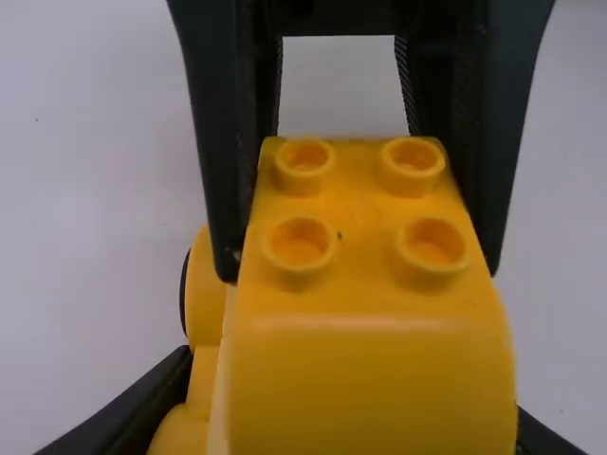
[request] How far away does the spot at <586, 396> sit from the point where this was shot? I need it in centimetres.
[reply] The spot at <586, 396> sits about 9.9 centimetres away.
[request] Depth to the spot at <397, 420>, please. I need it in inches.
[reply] The camera is 1.6 inches from the spot at <397, 420>.
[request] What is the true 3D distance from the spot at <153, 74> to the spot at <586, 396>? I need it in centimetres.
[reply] I get 21.4 centimetres.
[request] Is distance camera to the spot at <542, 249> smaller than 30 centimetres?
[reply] yes
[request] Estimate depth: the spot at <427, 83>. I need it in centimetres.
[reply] 7.9 centimetres, roughly.
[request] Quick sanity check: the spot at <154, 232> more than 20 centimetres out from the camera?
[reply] no
